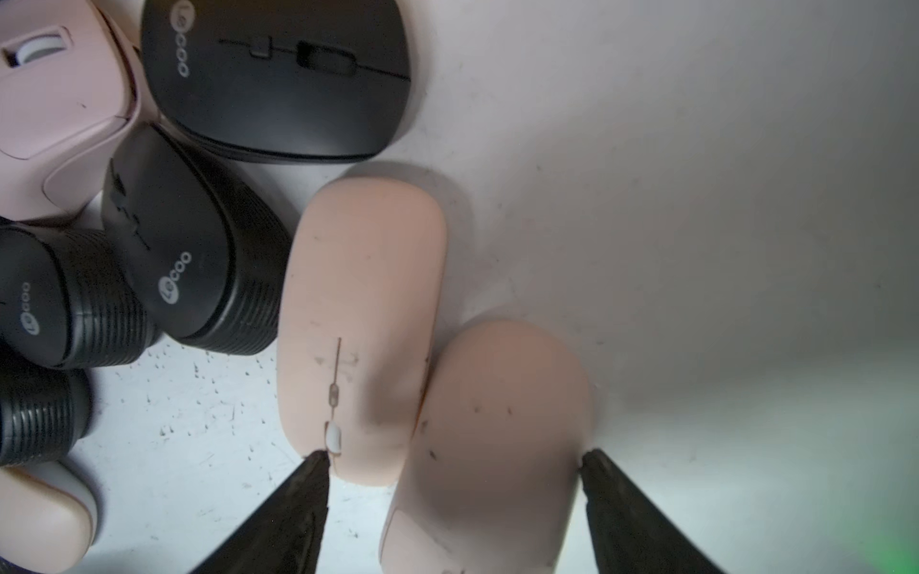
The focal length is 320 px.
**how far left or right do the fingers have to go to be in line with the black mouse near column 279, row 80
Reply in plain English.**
5.6 centimetres to the left to line up with the black mouse near column 279, row 80.

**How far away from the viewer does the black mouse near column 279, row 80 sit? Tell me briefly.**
Estimated at 9.9 centimetres.

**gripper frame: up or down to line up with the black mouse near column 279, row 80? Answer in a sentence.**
To aim directly at the black mouse near column 279, row 80, the end effector must shift, in its own frame, up.

